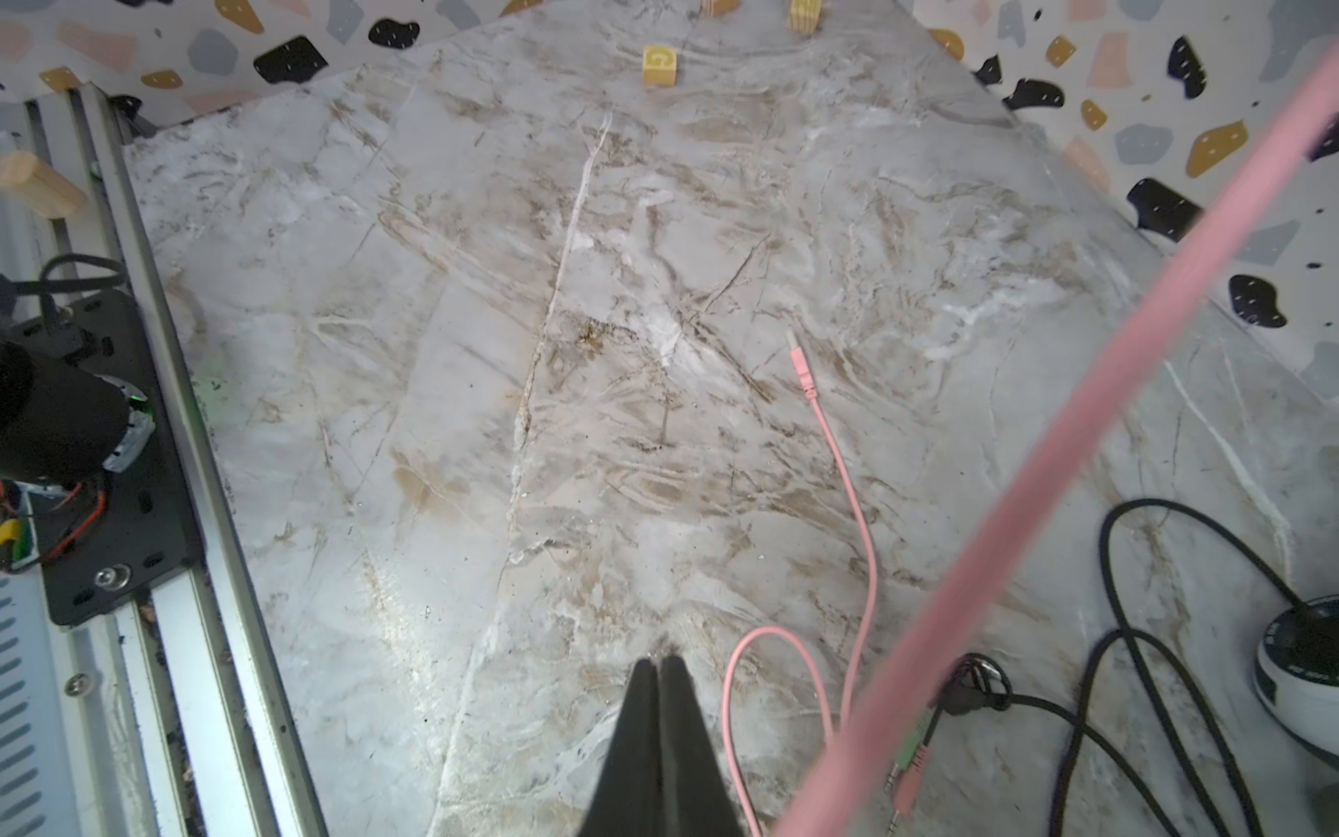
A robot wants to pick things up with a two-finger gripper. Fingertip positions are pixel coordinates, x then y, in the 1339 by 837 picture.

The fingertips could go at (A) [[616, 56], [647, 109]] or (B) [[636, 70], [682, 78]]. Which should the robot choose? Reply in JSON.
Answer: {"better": "B", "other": "misses"}

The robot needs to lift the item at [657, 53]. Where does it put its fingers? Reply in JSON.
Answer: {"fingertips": [[632, 70], [685, 73]]}

